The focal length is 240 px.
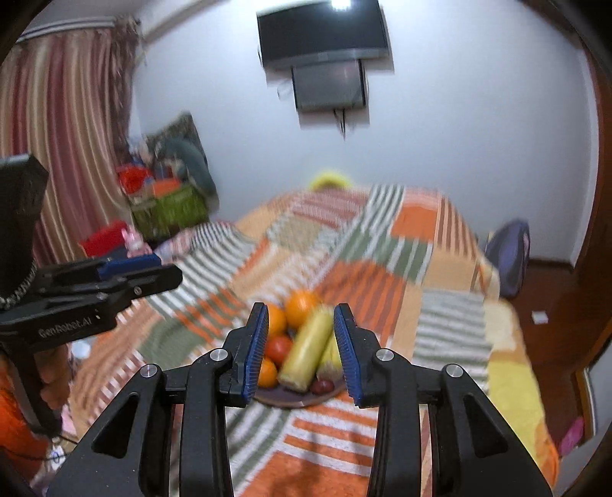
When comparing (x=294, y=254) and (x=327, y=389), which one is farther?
(x=294, y=254)

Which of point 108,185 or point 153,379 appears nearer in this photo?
point 153,379

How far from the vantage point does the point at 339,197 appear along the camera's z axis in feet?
2.269

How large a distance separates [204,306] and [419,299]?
0.380 metres

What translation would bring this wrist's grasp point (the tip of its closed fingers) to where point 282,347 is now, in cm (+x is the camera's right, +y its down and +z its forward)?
(-2.2, 8.3, 15.5)

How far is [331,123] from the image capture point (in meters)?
1.198

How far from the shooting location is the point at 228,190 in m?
1.635

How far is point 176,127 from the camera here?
1.361 m

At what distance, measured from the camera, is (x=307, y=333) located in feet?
0.898

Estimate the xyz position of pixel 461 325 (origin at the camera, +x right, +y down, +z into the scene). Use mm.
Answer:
(259, 116, 301)

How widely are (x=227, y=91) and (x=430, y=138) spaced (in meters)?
1.290

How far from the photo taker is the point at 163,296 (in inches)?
17.27

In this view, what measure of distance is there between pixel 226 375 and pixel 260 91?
1550mm

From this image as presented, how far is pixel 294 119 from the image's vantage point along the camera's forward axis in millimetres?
1248

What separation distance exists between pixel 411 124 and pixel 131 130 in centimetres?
218.9

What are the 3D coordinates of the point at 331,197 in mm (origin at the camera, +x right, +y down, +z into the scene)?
(97, -169, 694)

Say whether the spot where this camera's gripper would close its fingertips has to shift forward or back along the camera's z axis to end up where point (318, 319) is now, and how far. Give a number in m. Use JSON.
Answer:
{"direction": "forward", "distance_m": 0.155}

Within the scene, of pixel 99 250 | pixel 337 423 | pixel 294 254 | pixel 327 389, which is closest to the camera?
pixel 337 423

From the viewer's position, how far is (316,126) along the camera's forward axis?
123.3cm

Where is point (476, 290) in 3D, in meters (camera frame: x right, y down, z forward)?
(0.400, 0.083, 0.418)

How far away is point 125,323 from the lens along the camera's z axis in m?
0.378

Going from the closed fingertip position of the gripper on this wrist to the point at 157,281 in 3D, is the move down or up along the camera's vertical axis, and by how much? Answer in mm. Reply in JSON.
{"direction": "up", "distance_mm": 19}

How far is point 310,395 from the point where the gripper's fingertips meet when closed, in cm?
17.3

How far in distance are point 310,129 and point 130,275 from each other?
4.477 ft

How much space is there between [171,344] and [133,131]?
2134mm

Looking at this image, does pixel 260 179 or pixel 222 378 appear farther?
pixel 260 179

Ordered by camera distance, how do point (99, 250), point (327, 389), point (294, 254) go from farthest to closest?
point (99, 250), point (294, 254), point (327, 389)
